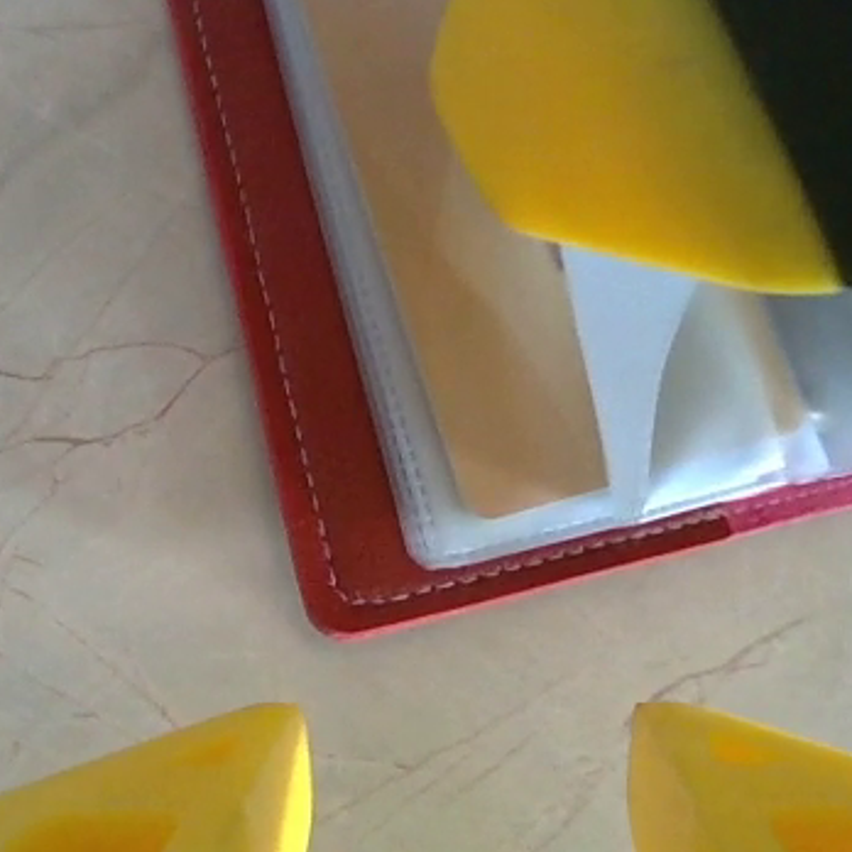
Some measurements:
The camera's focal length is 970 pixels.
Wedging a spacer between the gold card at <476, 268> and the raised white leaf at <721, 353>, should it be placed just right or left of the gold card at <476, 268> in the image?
right
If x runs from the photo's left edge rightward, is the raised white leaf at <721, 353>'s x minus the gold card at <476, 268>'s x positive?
yes
